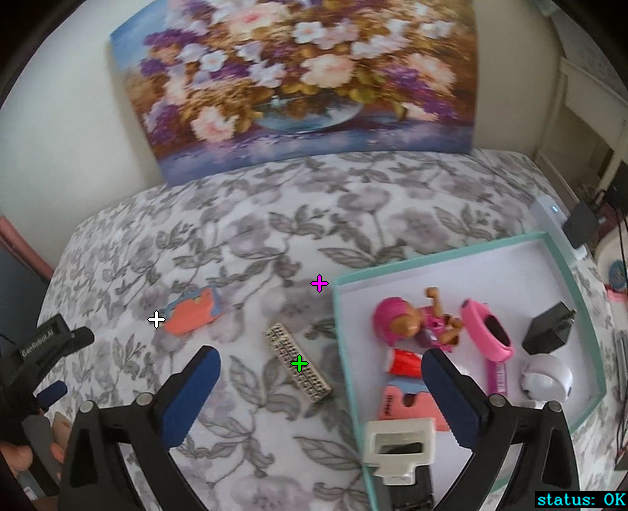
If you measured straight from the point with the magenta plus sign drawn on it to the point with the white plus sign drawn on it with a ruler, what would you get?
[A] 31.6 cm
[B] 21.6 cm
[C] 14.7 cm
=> [B]
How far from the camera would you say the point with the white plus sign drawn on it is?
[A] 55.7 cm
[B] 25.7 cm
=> [B]
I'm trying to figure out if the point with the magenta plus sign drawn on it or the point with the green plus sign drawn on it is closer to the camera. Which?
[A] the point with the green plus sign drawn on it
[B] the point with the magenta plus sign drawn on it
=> [A]
